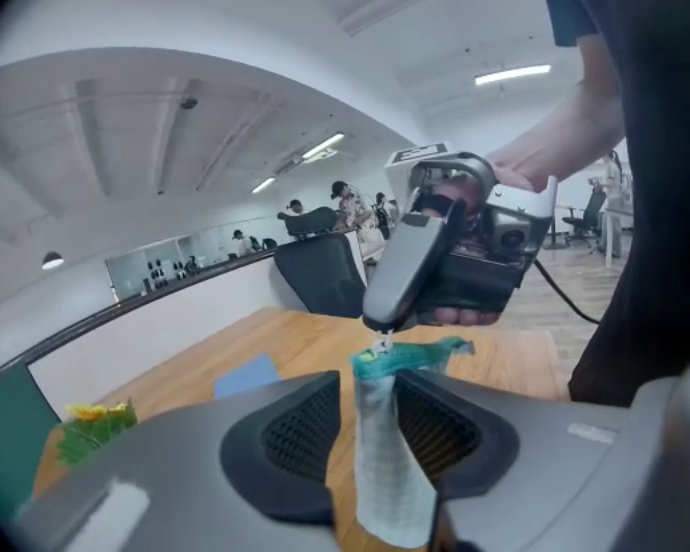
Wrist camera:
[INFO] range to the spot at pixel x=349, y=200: 264.8 centimeters
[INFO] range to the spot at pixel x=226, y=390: 38.3 centimeters
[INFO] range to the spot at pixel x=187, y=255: 434.8 centimeters
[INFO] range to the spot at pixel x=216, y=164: 407.2 centimeters
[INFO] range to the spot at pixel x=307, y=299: 94.0 centimeters
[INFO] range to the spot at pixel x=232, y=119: 278.4 centimeters
